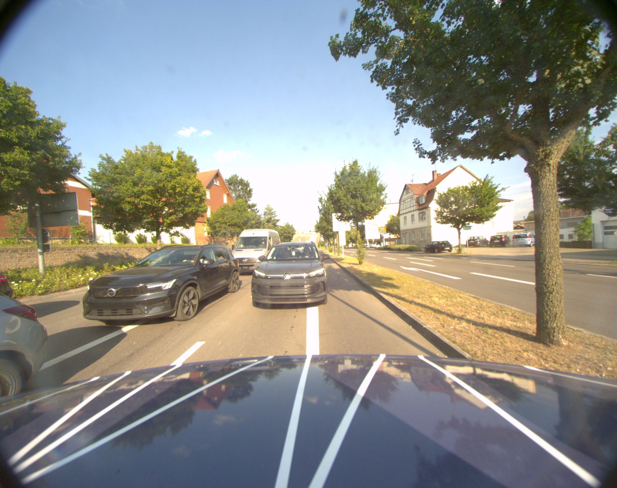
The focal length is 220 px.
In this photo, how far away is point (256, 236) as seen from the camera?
12.4 meters

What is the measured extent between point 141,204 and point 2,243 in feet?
42.2

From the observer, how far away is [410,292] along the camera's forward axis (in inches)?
254

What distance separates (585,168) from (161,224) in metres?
24.6

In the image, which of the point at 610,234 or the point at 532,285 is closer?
the point at 532,285

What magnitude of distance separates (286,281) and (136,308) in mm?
2718

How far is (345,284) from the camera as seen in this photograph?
887 cm

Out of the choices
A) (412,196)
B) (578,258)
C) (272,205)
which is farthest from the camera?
(272,205)

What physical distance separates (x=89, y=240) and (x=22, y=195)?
16442 millimetres

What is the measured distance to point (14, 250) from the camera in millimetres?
14023

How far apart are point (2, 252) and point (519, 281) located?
27.6m

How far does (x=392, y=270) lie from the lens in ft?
40.3

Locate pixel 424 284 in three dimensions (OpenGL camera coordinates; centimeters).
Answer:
(405, -133, -767)

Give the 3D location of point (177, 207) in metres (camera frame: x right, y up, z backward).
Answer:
(-9.46, 2.77, -15.52)

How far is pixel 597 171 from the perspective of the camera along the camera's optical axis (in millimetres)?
11640

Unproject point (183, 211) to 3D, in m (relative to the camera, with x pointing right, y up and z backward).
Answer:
(-9.24, 2.53, -15.87)

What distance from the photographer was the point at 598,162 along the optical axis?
11235 mm

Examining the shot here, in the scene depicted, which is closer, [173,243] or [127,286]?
[127,286]

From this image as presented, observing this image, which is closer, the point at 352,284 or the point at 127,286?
the point at 127,286

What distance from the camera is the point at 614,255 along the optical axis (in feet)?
47.0

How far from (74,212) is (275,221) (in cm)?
4126

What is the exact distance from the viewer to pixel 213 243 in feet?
112

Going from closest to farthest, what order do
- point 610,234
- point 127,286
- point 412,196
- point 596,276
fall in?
point 127,286 → point 596,276 → point 610,234 → point 412,196
